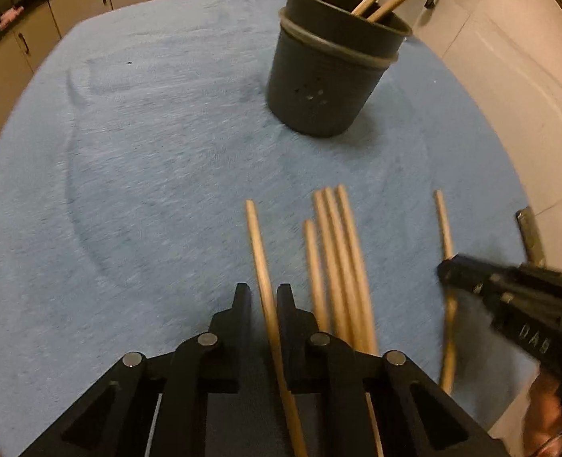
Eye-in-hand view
[request] What's the distance from my viewpoint to point <149, 48>? Answer in cm. Round it.
[reply] Approximately 19 cm.
[request] Need depth of point <147, 173> from the camera. Answer in cm. Round it.
[reply] Looks like 14 cm.
[request] depth of point <238, 269>
Answer in cm. Round it.
[reply] Its depth is about 13 cm.
[request] Determine the distance from point <445, 378> to point <416, 208>. Answer in cm. Round it.
[reply] That's roughly 13 cm.
[request] Estimate the camera's range to point <319, 189>. Answer in cm. Round it.
[reply] That's 16 cm.
[request] Point <91, 233> or point <416, 208>, which one's closer?
[reply] That would be point <91, 233>.
